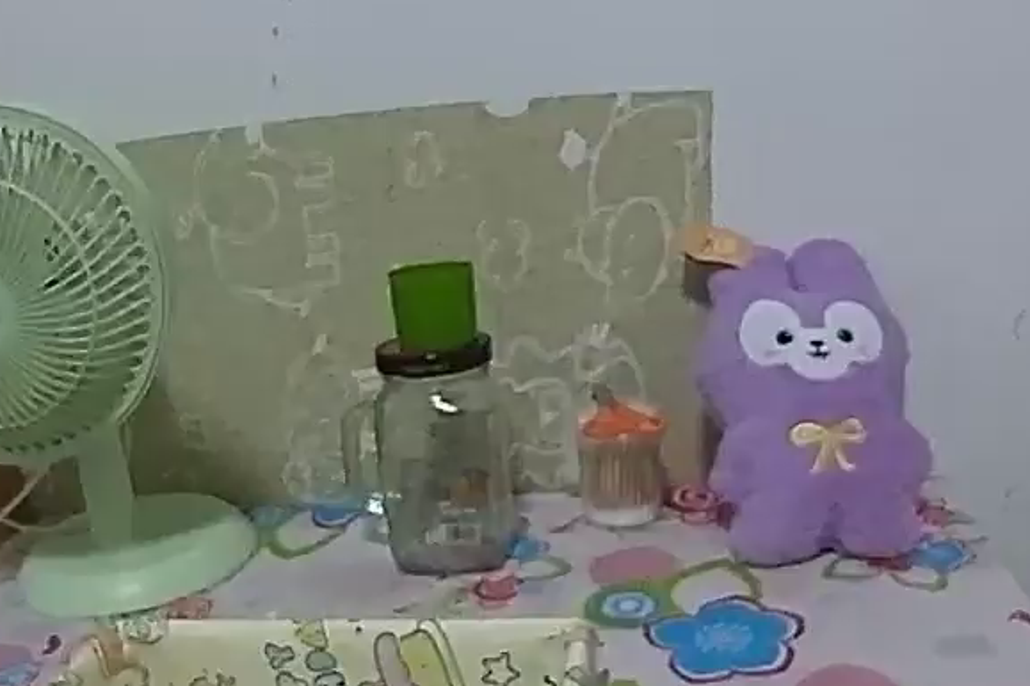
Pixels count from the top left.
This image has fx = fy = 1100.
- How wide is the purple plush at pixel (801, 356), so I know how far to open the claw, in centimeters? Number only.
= 12.0
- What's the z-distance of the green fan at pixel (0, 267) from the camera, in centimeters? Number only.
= 52.9
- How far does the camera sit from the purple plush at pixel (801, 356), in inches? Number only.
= 26.4
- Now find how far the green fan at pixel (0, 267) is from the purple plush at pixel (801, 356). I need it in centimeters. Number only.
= 47.5
